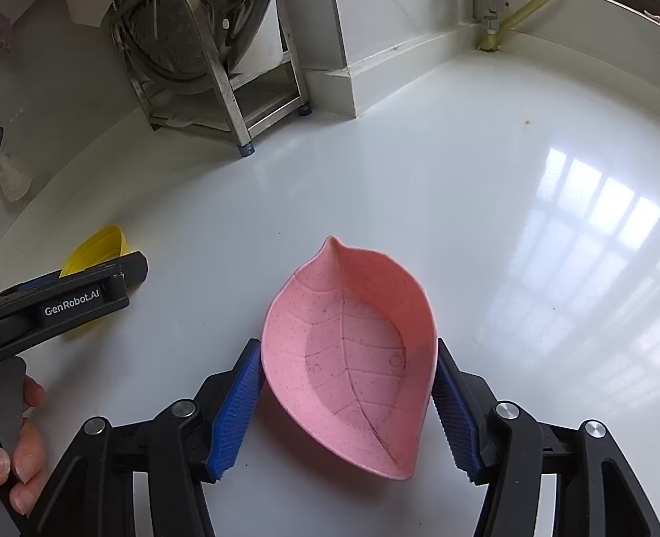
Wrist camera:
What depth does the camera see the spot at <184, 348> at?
Around 15 cm
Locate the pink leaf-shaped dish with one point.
<343, 335>
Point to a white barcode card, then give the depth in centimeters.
I can't spot any white barcode card.
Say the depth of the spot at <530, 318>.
Around 12 cm
